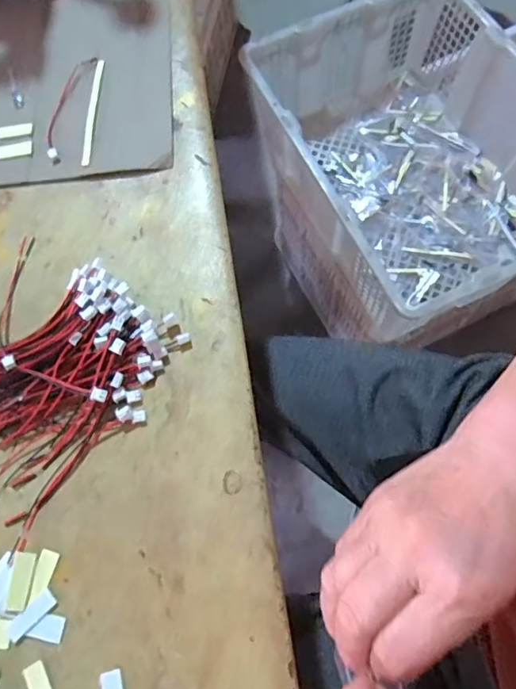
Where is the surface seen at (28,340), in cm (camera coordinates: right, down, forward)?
(-14.6, -0.3, 31.9)

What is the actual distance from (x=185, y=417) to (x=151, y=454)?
2.9 centimetres

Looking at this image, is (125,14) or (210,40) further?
(210,40)

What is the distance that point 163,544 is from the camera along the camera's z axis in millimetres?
285

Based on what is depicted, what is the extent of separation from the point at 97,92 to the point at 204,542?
0.338 m

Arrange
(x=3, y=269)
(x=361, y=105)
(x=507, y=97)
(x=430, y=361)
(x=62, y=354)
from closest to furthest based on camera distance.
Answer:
(x=62, y=354)
(x=3, y=269)
(x=430, y=361)
(x=507, y=97)
(x=361, y=105)

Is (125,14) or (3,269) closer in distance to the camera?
(3,269)

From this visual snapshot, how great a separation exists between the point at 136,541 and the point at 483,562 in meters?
0.175

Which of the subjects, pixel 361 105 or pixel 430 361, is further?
pixel 361 105

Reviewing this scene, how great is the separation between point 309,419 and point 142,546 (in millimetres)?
275

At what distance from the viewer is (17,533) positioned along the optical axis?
11.46 inches

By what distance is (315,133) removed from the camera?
0.855 m

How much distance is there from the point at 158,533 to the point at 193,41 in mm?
373

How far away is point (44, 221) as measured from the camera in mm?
354

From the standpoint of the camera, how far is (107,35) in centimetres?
39.3

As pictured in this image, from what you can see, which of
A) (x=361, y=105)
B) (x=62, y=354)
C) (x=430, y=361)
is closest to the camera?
(x=62, y=354)

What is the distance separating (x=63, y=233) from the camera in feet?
1.151

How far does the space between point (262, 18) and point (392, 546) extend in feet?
5.577

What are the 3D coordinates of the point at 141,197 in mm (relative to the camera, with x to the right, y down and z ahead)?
(-84, -106, 357)

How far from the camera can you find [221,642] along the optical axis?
273 millimetres

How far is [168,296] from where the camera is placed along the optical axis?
0.333 metres

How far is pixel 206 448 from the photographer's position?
0.300 m

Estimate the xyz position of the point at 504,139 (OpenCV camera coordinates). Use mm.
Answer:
(416, -348, 844)
